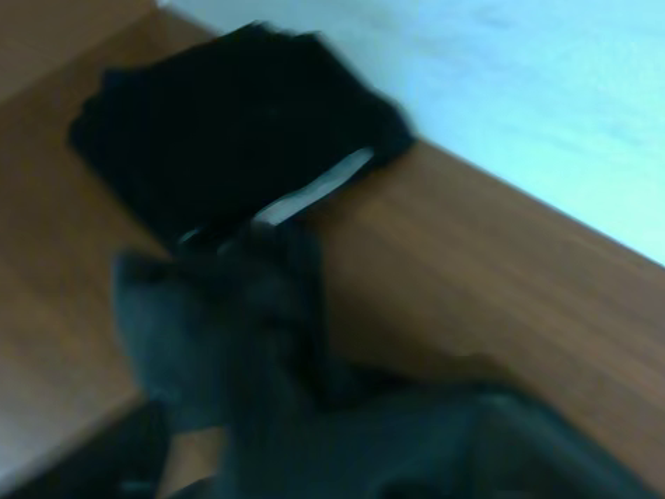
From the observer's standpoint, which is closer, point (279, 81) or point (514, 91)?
point (514, 91)

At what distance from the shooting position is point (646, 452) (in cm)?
39.9

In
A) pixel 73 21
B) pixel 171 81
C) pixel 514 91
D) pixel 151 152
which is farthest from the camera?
pixel 73 21

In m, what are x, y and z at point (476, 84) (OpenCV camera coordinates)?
(0.146, -0.167, 0.462)

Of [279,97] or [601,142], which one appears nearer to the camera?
[601,142]

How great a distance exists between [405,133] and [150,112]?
31.0cm

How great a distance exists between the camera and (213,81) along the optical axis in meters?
0.559

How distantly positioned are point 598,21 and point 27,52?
2.384 ft

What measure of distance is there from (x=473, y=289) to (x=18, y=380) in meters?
0.461

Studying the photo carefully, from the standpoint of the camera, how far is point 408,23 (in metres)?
0.457

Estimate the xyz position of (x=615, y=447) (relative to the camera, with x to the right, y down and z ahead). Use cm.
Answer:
(24.9, 17.4, 40.1)

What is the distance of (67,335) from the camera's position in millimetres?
450

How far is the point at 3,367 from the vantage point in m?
0.432

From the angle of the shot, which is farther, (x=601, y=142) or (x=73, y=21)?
(x=73, y=21)

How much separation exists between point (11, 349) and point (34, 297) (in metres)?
0.057

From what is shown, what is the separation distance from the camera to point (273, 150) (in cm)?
51.4

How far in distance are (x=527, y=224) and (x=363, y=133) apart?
21.9 centimetres

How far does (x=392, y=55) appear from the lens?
497 millimetres

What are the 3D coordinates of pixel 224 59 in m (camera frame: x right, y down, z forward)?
(-0.139, -0.245, 0.581)

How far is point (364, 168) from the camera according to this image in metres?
0.553

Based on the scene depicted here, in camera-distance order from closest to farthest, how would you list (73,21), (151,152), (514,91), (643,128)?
(643,128), (514,91), (151,152), (73,21)

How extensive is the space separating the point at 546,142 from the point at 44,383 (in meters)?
0.546

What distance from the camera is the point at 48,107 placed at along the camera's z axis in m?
0.636
